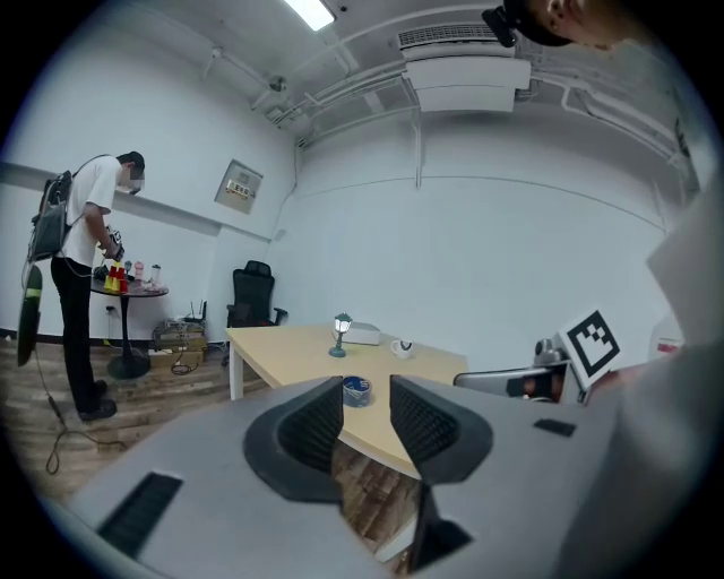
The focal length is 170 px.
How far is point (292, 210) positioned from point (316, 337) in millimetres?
1951

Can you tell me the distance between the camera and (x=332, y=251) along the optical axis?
169.2cm

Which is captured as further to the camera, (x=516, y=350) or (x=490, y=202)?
(x=490, y=202)

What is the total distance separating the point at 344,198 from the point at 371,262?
2.741 feet

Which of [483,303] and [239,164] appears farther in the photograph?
[239,164]

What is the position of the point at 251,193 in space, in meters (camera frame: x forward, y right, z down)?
(1.753, -1.383, -1.194)

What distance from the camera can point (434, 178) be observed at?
4.118 feet

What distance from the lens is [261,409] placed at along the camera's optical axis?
0.199 feet

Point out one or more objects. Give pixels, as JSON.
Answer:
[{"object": "tape", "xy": [355, 389]}]

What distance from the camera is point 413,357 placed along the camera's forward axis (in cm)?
85.7

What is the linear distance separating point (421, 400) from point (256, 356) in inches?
24.30

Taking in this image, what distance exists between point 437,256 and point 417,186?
2.214 feet

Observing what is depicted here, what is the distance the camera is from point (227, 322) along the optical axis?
1.50 m

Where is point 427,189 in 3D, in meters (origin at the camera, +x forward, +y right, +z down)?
(1.284, 0.551, -0.852)

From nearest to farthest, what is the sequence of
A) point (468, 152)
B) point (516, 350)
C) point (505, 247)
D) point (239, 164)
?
point (516, 350) → point (505, 247) → point (468, 152) → point (239, 164)

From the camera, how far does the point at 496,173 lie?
3.285 ft

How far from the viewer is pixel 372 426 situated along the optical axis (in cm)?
32.8

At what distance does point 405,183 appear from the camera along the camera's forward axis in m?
1.38
